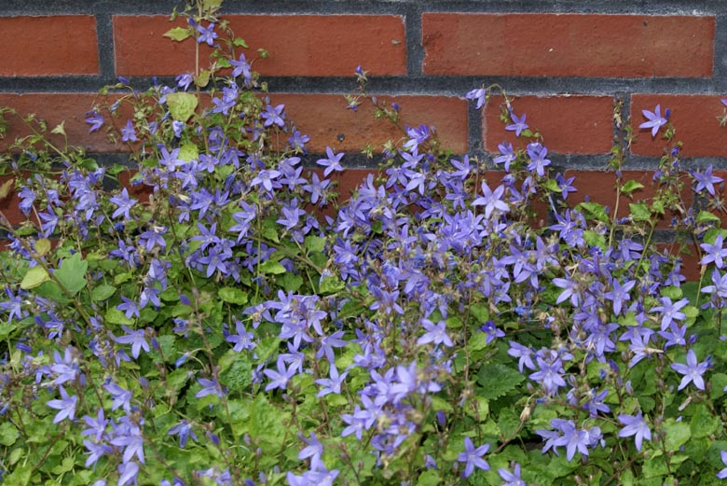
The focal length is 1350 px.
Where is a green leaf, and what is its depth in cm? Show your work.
Position in the image: (497, 380)
Opposite edges: (479, 383), (522, 375)
Apparent size = √((522 − 479)² + (383 − 375)²) = 44 px
Real size ≈ 3.0 cm
Distance from the camera = focal length × real size ÷ apparent size = 1350 × 3.0 ÷ 44 = 92.0 cm
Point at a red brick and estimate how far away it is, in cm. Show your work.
Position in the image: (279, 40)
Opposite edges: (116, 46), (404, 43)
Apparent size = √((404 − 116)² + (46 − 43)²) = 288 px
Real size ≈ 22.4 cm
Distance from the camera = focal length × real size ÷ apparent size = 1350 × 22.4 ÷ 288 = 105.0 cm
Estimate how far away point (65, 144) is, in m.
1.08
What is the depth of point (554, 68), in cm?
104.3
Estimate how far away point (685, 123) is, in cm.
104.6
